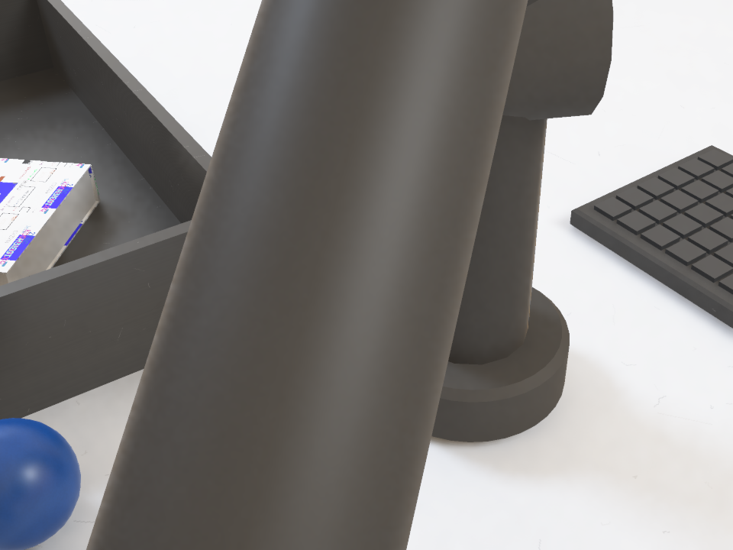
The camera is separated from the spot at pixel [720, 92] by 73.5 cm.
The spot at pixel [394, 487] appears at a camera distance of 17.0 cm.
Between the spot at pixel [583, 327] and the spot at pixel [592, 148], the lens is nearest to the spot at pixel [583, 327].
